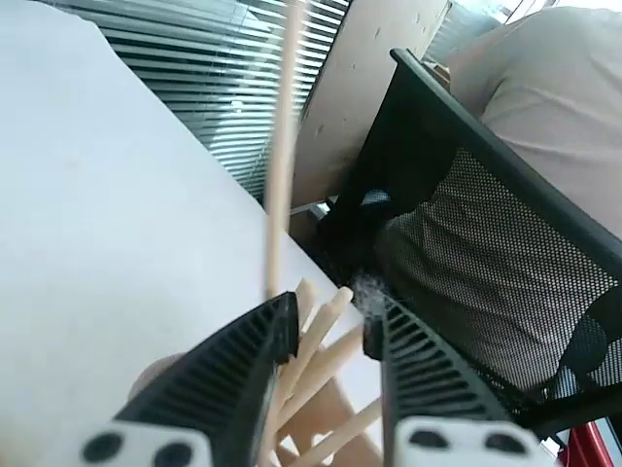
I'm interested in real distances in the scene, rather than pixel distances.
dist the spot at pixel <214, 80> to the spot at pixel <125, 69>? roughly 392 millimetres
Find out if the spot at pixel <163, 46> is farther than 1000 millimetres from the camera
(yes/no) no
I want to know how far the spot at pixel <238, 60> is from the camera. roughly 921 millimetres
Distance of the spot at pixel <351, 88> from camera < 2000 millimetres? (yes/no) yes
Where along the depth axis is the spot at pixel <233, 44>, counting from the camera? roughly 885 millimetres
Order the spot at pixel <214, 80> and the spot at pixel <125, 69> by distance to the camera: which is closest? the spot at pixel <125, 69>
Looking at this photo, what's the depth of the spot at pixel <94, 48>? roughly 540 millimetres
Find the real distance, not the image one, between the spot at pixel <163, 46> and the spot at pixel <238, 60>. roughly 177 millimetres
